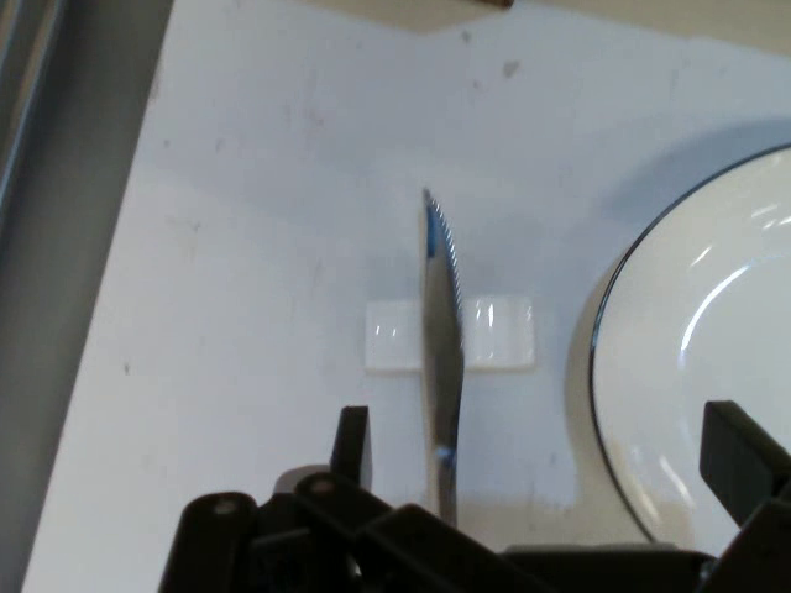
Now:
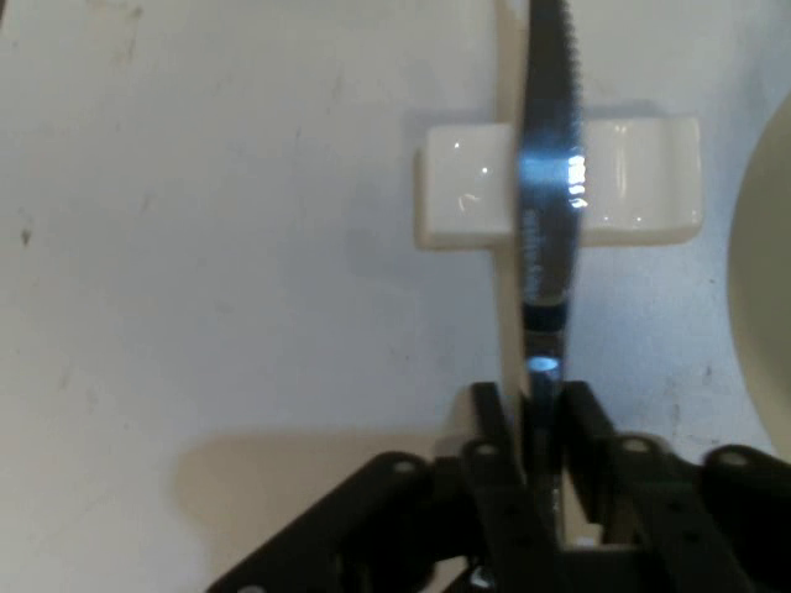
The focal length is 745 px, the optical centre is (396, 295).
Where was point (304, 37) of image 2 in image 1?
[300, 237]
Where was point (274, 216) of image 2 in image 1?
[280, 354]
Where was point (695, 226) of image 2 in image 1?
[531, 364]
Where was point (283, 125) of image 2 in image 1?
[286, 294]
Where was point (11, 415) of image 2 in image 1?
[117, 484]
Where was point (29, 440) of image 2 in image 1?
[127, 501]
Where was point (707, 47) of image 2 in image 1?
[553, 241]
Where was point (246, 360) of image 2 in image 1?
[260, 448]
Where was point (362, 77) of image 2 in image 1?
[335, 262]
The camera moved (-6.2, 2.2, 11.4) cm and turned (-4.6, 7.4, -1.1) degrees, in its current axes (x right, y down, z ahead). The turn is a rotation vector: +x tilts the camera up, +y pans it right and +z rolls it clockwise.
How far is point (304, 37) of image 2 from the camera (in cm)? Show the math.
Match in image 1: (300, 237)
Lens distortion: small
Without the rotation = (300, 237) rotated by (4.6, -7.4, 1.1) degrees = (200, 171)
Disparity in y = 171 - 37 = 134 px
Pixels from centre = 171 - 295 = -124 px
Depth = (focal length · move down - pixels from centre · move ahead) / disparity = (745 · 2.2 - (-124) · 11.4) / 134 = (1639 - (-1413.6)) / 134 = 3052.6 / 134 = 22.8 cm
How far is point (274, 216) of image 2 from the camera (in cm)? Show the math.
Match in image 1: (280, 354)
Lens distortion: small
Without the rotation = (280, 354) rotated by (4.6, -7.4, 1.1) degrees = (179, 292)
Disparity in x = 179 - 274 = -95 px
Pixels from centre = 179 - 396 = -217 px
Depth = (focal length · move right - pixels from centre · move ahead) / disparity = (745 · (-6.2) - (-217) · 11.4) / (-95) = (-4619 - (-2473.8)) / (-95) = -2145.2 / (-95) = 22.6 cm
